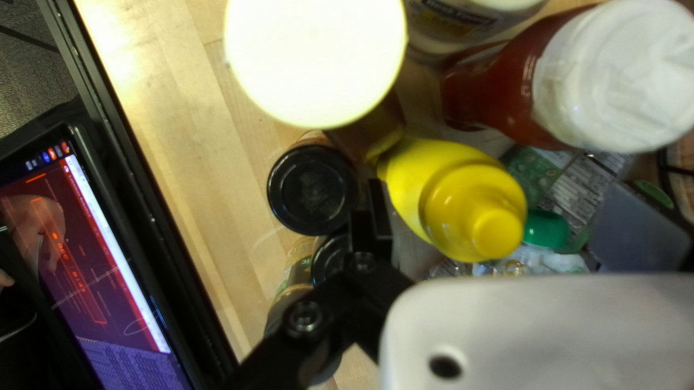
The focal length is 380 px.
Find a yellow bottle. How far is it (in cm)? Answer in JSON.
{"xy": [456, 195], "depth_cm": 14.3}
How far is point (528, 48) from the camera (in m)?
0.15
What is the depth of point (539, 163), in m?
0.26
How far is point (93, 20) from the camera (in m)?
0.26
